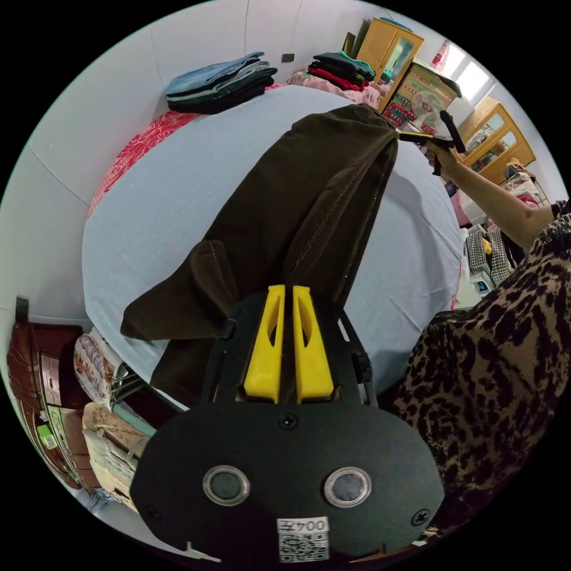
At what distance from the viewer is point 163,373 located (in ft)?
0.721

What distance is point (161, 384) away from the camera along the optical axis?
0.217m
